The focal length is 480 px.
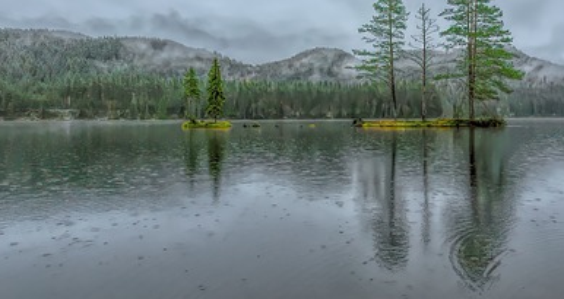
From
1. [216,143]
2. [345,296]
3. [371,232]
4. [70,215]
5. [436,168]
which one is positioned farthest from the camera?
[216,143]

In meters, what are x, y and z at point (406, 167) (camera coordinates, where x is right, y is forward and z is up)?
(6.20, 23.33, -0.88)

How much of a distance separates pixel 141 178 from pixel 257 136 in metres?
35.6

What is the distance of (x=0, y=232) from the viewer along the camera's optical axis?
12072 millimetres

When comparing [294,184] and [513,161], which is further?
[513,161]

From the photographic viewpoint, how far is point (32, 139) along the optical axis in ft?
170

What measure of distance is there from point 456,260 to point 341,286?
8.98ft

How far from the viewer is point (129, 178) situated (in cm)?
2112

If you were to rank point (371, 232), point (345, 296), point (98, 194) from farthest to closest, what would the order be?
1. point (98, 194)
2. point (371, 232)
3. point (345, 296)

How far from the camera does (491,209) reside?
44.8ft

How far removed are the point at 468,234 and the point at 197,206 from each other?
8141mm

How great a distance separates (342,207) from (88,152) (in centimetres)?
2571

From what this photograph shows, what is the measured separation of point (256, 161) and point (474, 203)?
15.7 m

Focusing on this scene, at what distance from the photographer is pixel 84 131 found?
244 feet

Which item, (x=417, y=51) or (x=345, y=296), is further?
(x=417, y=51)

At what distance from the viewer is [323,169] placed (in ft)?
76.8

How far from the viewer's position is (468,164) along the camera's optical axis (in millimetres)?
23896

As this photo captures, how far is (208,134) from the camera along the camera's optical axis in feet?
200

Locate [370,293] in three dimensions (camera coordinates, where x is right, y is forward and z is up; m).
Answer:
(1.46, 7.68, -2.38)

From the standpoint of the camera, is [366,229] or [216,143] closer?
[366,229]

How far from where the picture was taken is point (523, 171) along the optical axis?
2115 cm

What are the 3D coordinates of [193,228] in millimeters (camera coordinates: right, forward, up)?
(-2273, 12384, -2056)

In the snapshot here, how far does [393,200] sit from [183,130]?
6466 cm
